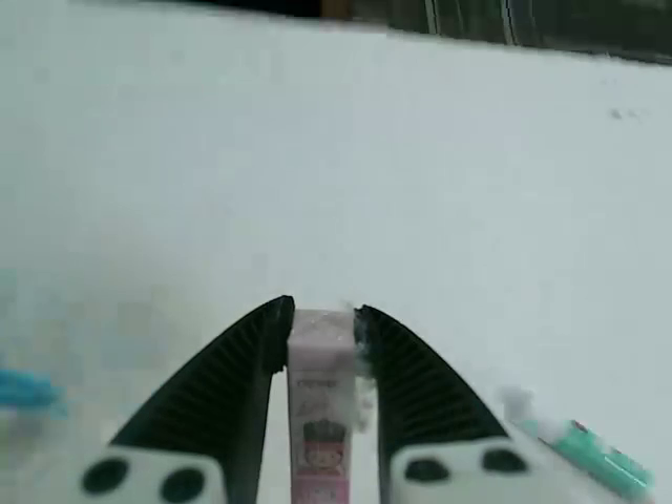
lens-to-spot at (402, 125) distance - 16 inches
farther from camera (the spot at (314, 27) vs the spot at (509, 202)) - the spot at (314, 27)
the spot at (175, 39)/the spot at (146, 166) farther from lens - the spot at (175, 39)
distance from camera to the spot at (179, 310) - 12 inches
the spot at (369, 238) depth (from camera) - 14 inches
